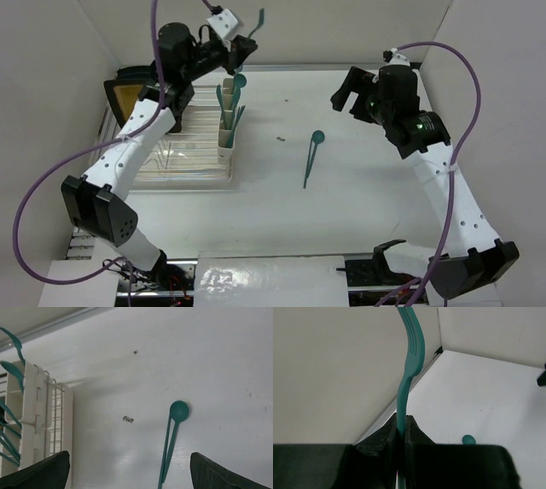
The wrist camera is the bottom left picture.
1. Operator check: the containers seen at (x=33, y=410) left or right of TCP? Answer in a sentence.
For alignment with the containers seen at (x=33, y=410), the direction of travel is left.
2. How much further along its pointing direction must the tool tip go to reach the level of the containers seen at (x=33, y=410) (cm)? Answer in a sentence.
For the fingertips to be even with the containers seen at (x=33, y=410), the arm must advance 22 cm.
